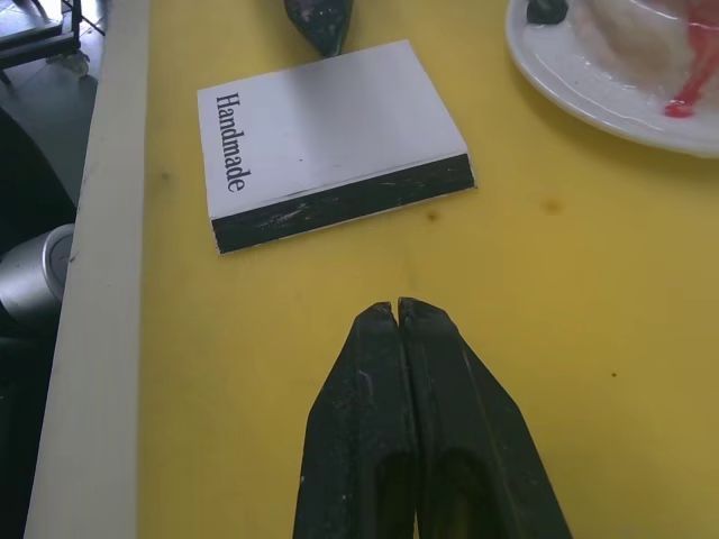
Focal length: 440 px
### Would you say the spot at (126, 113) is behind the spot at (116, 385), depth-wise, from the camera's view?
yep

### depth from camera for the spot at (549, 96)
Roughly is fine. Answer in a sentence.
It's roughly 15 centimetres from the lens.

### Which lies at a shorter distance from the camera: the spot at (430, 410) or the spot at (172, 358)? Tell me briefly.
The spot at (430, 410), it seems.

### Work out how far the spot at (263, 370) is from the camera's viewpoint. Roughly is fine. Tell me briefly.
Close to 13 centimetres.

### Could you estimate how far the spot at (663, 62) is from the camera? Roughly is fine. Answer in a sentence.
Its depth is about 13 centimetres.

